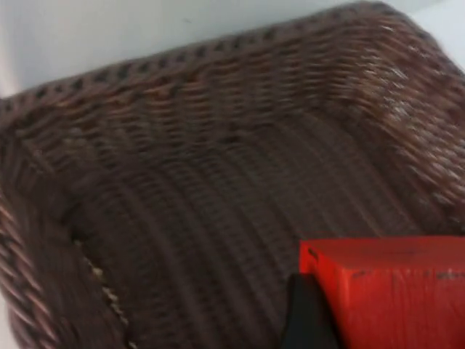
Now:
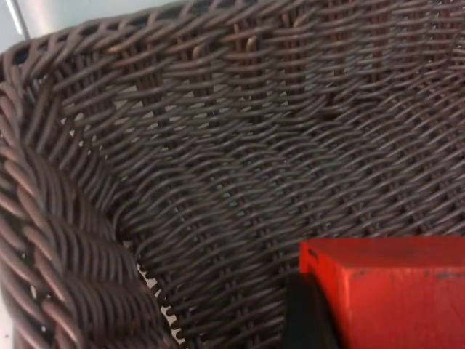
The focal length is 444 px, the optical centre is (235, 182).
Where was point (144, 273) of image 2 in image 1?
[92, 264]
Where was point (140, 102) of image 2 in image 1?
[84, 139]
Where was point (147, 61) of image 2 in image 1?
[87, 110]
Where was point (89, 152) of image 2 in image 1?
[46, 178]
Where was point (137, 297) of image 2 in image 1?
[84, 280]
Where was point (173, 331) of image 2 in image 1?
[111, 302]
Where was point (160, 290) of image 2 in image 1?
[101, 274]
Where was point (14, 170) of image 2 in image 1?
out of view
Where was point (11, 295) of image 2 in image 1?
out of view
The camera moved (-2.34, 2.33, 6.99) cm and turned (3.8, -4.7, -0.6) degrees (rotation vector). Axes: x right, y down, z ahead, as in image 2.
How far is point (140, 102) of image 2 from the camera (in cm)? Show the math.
In image 1: (84, 139)
Lens distortion: small
Without the rotation = (84, 139) rotated by (-3.8, 4.7, 0.6) degrees = (124, 168)
Shift in y = 168 - 102 = 66 px
Pixels from centre = 168 - 182 = -14 px
Depth = (focal length * move down - pixels from centre * move ahead) / shift = (444 * 2.33 - (-14) * 6.99) / 66 = (1034.52 - (-97.86)) / 66 = 1132.38 / 66 = 17.2 cm
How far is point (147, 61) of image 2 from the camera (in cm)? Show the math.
In image 1: (87, 110)
Lens distortion: small
Without the rotation = (87, 110) rotated by (-3.8, 4.7, 0.6) degrees = (128, 140)
Shift in y = 140 - 61 = 79 px
Pixels from centre = 140 - 182 = -42 px
Depth = (focal length * move down - pixels from centre * move ahead) / shift = (444 * 2.33 - (-42) * 6.99) / 79 = (1034.52 - (-293.58)) / 79 = 1328.1 / 79 = 16.8 cm
